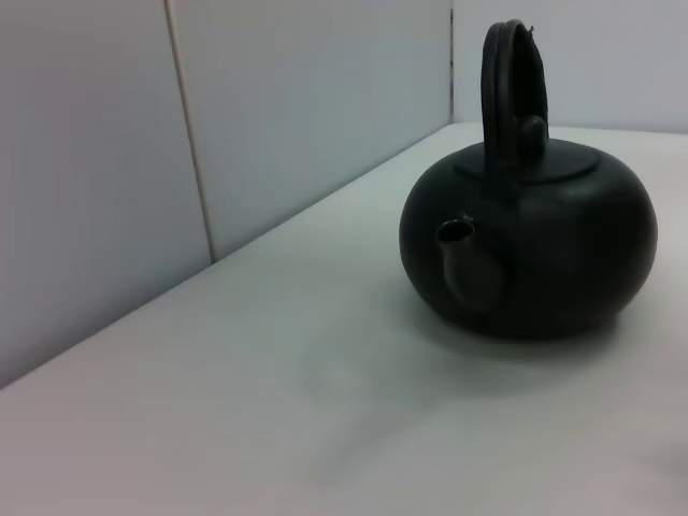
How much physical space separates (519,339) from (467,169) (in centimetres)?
9.4

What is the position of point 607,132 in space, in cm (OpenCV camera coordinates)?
(27.4, -13.0, 66.9)

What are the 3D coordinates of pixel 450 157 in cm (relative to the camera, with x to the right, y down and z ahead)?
(6.4, -5.8, 36.6)

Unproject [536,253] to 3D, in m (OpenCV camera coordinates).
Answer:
(0.093, -0.004, 0.306)

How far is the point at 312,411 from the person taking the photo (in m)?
0.313

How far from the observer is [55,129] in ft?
1.175

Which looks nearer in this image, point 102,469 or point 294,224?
point 102,469

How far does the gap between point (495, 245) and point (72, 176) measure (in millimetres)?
236

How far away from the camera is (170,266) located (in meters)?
0.448

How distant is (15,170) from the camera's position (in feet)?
1.133

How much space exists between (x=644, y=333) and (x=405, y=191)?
267mm

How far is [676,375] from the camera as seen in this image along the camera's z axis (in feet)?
1.020

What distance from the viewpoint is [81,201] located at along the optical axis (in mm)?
381

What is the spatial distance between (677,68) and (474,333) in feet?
1.383

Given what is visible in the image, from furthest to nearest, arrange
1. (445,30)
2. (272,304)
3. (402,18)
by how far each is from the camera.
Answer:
(445,30)
(402,18)
(272,304)

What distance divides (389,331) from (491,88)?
143mm

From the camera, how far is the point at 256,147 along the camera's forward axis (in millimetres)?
491

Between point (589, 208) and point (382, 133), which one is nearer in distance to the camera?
point (589, 208)

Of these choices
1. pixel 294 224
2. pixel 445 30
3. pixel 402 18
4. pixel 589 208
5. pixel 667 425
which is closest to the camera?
pixel 667 425

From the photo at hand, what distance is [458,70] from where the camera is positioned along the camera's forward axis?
0.726m

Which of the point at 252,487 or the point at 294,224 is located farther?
the point at 294,224

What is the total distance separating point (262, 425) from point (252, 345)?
0.233ft

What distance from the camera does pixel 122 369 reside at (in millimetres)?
361
